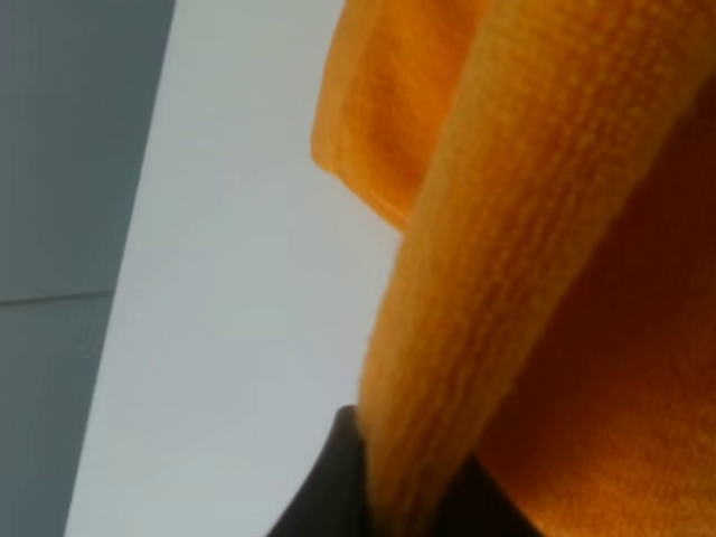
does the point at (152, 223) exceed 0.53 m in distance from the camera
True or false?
False
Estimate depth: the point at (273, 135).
0.267 m
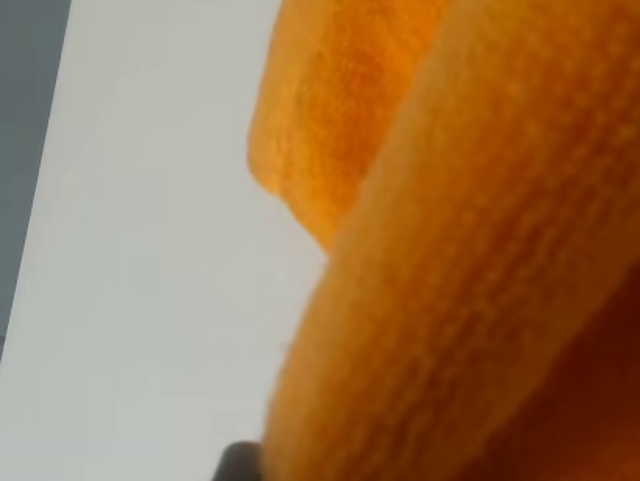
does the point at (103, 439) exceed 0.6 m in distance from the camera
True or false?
False
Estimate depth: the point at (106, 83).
0.260 m
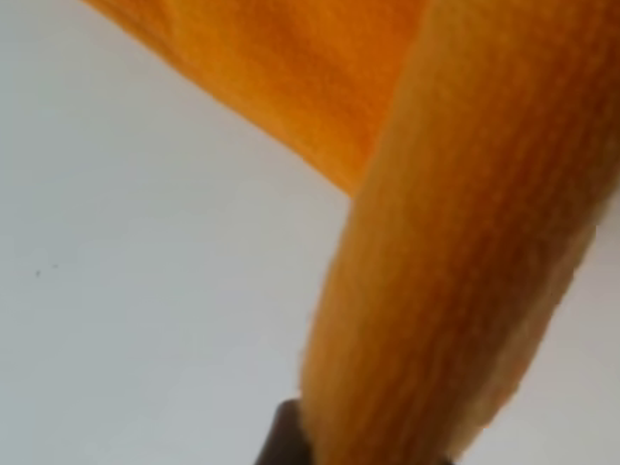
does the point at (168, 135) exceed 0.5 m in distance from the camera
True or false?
False
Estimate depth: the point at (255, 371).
0.263 m
